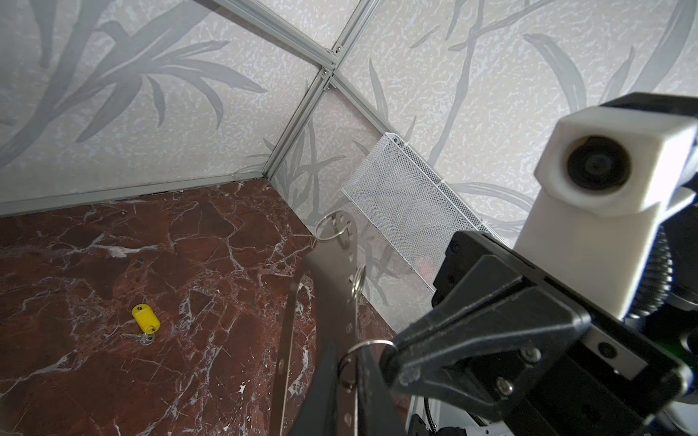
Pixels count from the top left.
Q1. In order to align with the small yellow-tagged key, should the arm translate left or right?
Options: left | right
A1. left

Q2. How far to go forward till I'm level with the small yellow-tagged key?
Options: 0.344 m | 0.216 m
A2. 0.216 m

